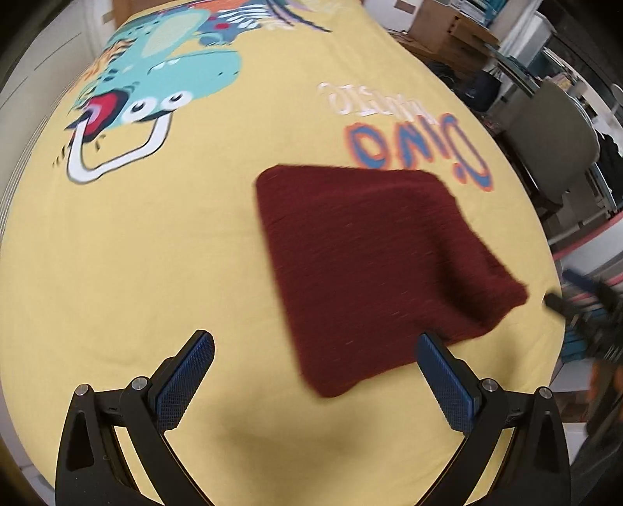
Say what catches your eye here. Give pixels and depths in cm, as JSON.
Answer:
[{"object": "folded fuzzy maroon knitted garment", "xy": [374, 265], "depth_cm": 23.3}, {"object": "yellow bedspread", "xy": [156, 273], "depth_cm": 21.4}]

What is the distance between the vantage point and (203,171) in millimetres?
259

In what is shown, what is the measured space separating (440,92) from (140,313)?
0.830m

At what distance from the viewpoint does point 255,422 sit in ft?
0.618

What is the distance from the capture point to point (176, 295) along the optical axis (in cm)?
21.2

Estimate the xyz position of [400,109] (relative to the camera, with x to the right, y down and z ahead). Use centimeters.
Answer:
(17.1, -30.9, 38.6)

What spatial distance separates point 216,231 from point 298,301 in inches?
4.58

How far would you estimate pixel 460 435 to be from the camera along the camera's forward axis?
0.693ft

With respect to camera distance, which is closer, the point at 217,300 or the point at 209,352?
the point at 209,352

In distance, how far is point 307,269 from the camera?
22.4 centimetres

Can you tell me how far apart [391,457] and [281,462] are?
0.122 metres

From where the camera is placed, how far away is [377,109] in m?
0.362

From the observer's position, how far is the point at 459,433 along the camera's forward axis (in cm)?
21.2

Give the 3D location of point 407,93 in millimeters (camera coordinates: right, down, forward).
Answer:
(215, -396, 425)

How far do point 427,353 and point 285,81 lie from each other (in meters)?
0.473

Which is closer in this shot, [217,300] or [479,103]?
[217,300]

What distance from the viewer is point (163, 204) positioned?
237mm
